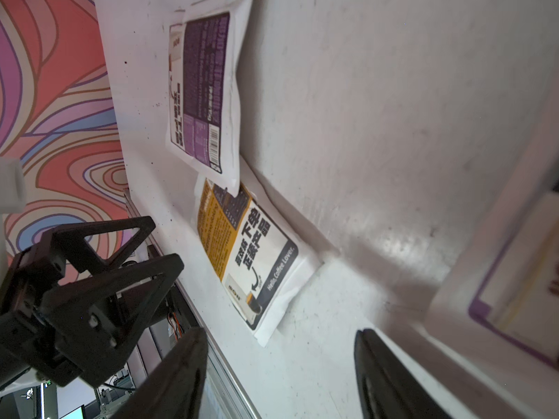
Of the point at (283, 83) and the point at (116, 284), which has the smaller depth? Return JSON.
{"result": "point at (283, 83)"}
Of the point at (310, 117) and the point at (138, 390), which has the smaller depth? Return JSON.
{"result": "point at (138, 390)"}
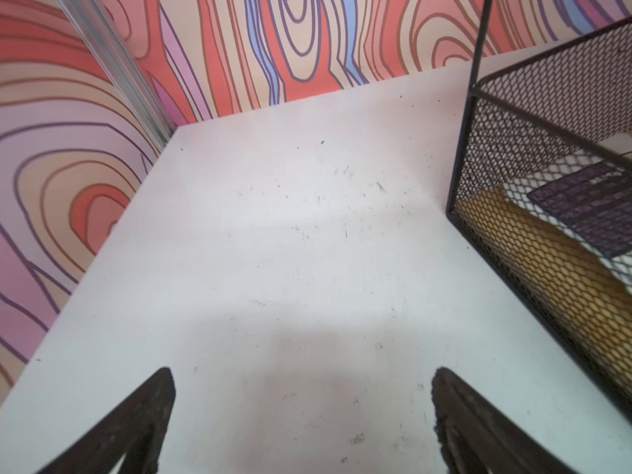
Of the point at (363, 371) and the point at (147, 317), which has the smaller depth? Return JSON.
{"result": "point at (363, 371)"}
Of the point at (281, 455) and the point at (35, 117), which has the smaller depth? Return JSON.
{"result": "point at (281, 455)"}
